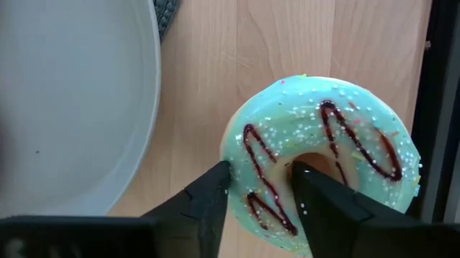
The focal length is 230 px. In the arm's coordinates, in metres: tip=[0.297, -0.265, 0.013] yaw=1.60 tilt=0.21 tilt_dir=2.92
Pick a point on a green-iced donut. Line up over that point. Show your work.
Green-iced donut: at (320, 161)
Where the gripper would land: (253, 171)
Offset right in the picture ≈ 0.024 m
Offset up in the picture ≈ 0.009 m
Picture right, in the arm's axes = (cos(yaw), sin(yaw)) = (cos(1.60), sin(1.60)) = (-0.029, 1.000)
Picture up, in the arm's axes = (-sin(yaw), cos(yaw)) = (-1.000, -0.029)
Move = offset right · picture right + offset up · picture up = 0.024 · (-0.029, 1.000) + 0.009 · (-1.000, -0.029) = (-0.010, 0.024) m
New position = tip + move = (0.297, -0.265) + (-0.010, 0.024) = (0.287, -0.241) m
Distance to move = √((-0.010)² + 0.024²) = 0.026 m
Lined up already (within 0.02 m)? 0.026 ≥ 0.02, so no
